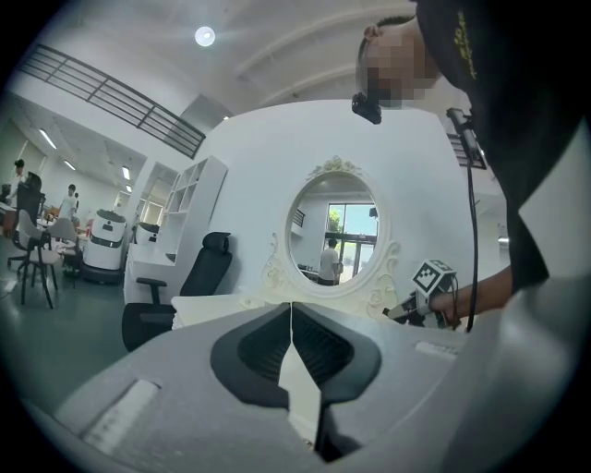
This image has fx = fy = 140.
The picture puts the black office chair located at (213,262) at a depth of 0.923 m.
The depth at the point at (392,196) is 0.565 m.
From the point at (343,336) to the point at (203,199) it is 1.561 m.
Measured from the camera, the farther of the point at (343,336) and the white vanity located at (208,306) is the white vanity located at (208,306).
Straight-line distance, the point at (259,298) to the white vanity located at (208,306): 0.243 m.
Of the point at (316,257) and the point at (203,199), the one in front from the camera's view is the point at (316,257).
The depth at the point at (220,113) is 3.269 m.
